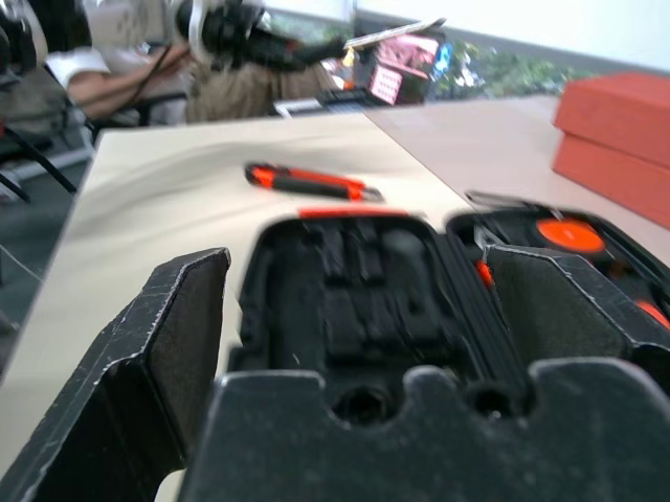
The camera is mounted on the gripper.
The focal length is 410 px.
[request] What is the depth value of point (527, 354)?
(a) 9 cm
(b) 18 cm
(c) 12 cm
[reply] a
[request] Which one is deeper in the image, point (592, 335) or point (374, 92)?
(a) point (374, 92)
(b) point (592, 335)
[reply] a
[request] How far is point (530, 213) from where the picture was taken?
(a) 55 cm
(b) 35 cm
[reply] b
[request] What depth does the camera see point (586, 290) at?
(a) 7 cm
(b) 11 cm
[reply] a
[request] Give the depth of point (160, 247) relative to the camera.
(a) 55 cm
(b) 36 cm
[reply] b
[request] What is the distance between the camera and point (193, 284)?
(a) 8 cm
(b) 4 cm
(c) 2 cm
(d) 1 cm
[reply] a
